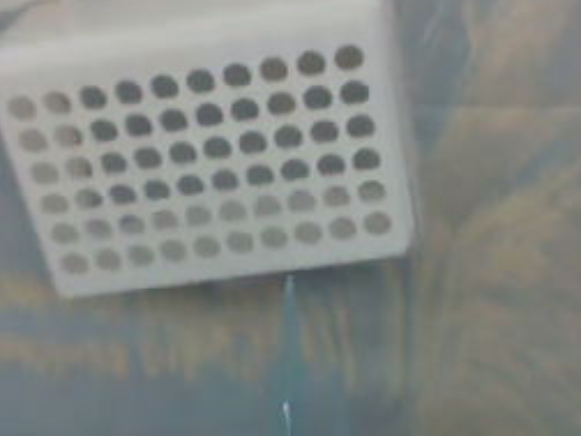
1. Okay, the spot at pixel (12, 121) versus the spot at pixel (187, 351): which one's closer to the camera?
It looks like the spot at pixel (12, 121) is nearer.
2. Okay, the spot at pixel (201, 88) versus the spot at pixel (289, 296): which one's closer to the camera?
It looks like the spot at pixel (201, 88) is nearer.
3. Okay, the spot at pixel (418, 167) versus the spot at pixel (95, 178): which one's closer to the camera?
It looks like the spot at pixel (95, 178) is nearer.
